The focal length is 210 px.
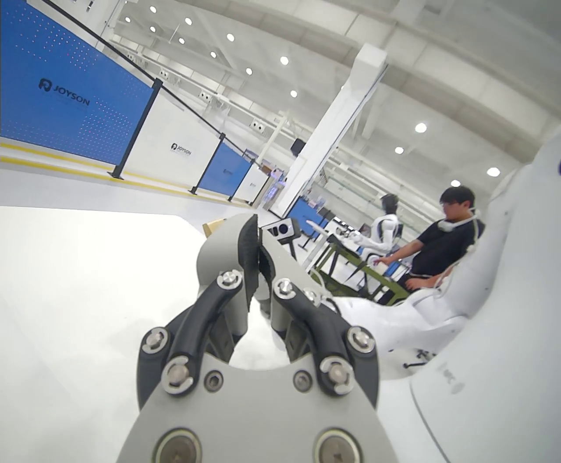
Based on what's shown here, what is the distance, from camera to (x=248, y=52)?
5.243 meters

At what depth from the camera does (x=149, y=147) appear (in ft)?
8.208

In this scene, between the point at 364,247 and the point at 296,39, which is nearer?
the point at 364,247

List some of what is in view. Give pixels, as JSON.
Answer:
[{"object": "lock", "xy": [211, 228]}]

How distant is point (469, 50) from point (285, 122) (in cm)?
416.7

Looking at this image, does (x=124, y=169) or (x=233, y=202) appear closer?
(x=124, y=169)

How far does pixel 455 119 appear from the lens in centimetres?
367.1

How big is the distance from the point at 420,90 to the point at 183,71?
6222 mm

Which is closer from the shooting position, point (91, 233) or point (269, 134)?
point (91, 233)

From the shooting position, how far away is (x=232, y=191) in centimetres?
489.9

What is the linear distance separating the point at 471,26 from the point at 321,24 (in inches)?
89.16

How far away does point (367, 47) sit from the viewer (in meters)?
3.143

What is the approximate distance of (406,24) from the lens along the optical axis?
299.5 cm

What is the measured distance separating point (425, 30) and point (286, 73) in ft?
10.136

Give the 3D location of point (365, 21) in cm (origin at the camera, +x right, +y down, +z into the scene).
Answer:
(166.5, -352.4, 319.7)

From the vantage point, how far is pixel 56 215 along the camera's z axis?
0.423 m

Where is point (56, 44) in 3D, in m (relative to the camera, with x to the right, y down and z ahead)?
(-1.487, -1.353, 1.269)

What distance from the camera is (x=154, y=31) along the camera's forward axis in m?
5.590
